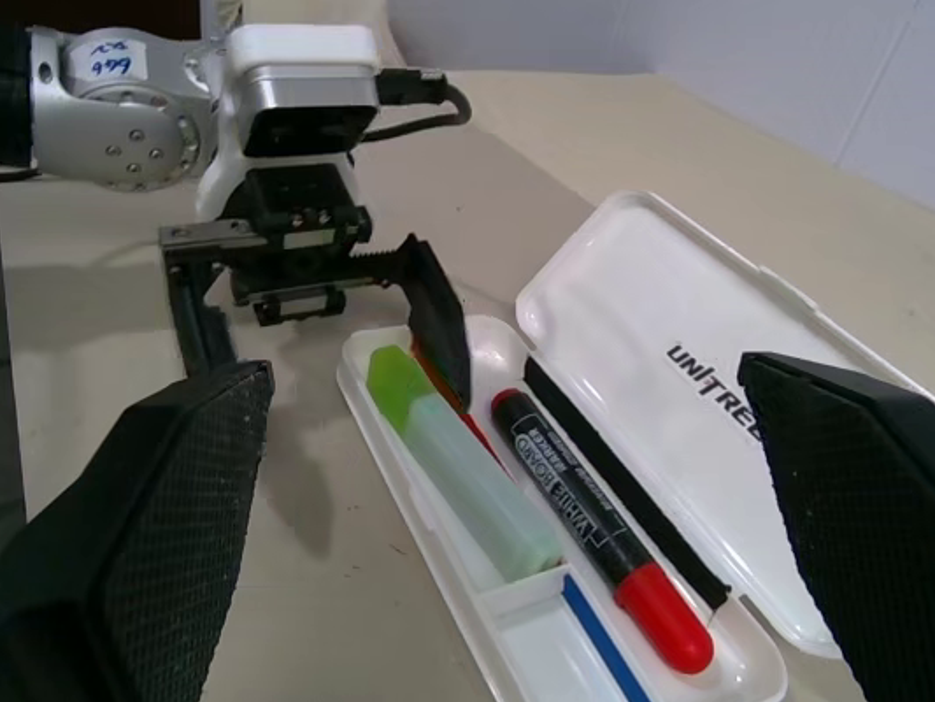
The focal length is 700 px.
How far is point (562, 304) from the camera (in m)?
0.359
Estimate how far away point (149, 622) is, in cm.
6.3
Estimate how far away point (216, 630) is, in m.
0.080
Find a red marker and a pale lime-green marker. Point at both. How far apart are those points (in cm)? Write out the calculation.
Red marker: at (625, 562), depth ~ 26.0 cm
Pale lime-green marker: at (520, 541), depth ~ 26.2 cm
Difference across the image ~ 4.0 cm
Depth difference = 26.2 - 26.0 = 0.2 cm
Straight-line distance = sqrt(difference across the image**2 + depth difference**2) = sqrt(4.0**2 + 0.2**2) = 4.0 cm
